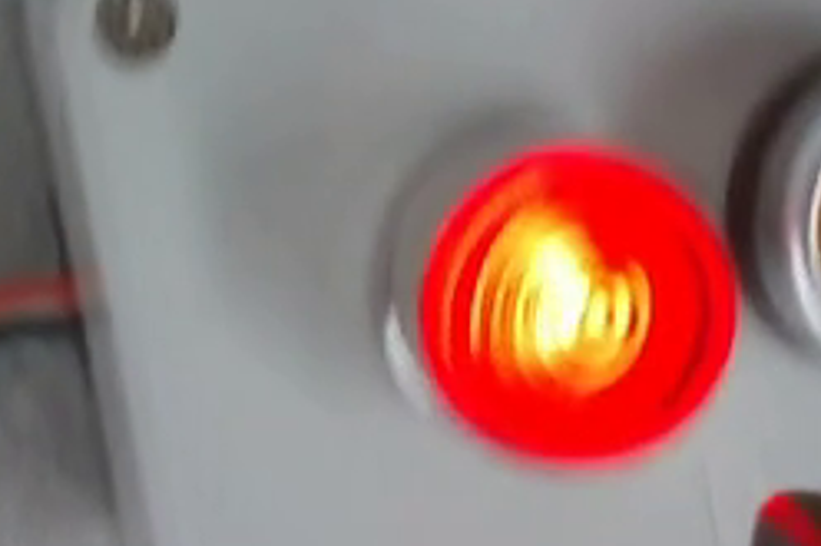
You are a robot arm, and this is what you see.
Question: On which side should I place a label so it sits over the button switch, right or left?
Answer: right

Question: To get the button switch more centred, should the arm rotate the camera a bit right?
Answer: yes

